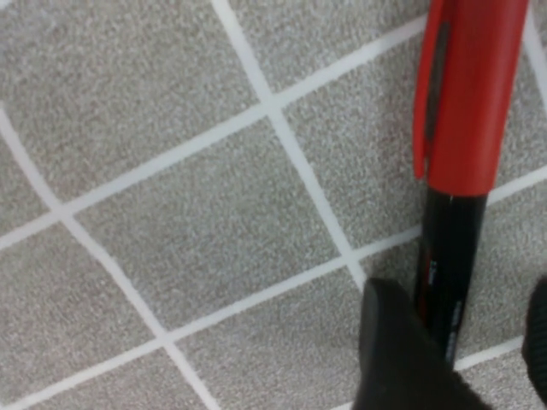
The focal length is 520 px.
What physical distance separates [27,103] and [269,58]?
0.049m

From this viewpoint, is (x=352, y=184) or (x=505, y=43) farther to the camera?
(x=352, y=184)

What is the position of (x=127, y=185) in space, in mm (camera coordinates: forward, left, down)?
(110, 30, -6)

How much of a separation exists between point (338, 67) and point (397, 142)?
19 mm

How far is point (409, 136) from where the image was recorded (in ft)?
0.343

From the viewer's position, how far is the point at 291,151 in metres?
0.106

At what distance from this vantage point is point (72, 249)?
4.55 inches

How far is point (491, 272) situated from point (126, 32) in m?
0.092

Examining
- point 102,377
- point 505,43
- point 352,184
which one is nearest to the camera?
point 505,43

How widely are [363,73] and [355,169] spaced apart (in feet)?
0.064

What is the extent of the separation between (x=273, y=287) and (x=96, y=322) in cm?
4.3

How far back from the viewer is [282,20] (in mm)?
96

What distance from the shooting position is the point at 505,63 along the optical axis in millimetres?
88

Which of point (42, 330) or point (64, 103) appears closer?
point (64, 103)

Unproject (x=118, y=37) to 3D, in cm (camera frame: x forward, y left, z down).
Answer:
(9.8, 2.8, -3.3)

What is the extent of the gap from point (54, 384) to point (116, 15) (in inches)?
3.55

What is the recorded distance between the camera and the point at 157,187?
110 mm

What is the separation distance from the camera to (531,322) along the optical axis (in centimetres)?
11.7

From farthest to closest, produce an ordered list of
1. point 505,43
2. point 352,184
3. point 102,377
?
point 102,377 > point 352,184 > point 505,43

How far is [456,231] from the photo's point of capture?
0.102 meters

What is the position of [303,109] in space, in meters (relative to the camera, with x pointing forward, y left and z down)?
(0.103, -0.007, -0.020)

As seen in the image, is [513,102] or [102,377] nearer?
[513,102]

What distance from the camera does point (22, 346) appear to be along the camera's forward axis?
12.6 cm
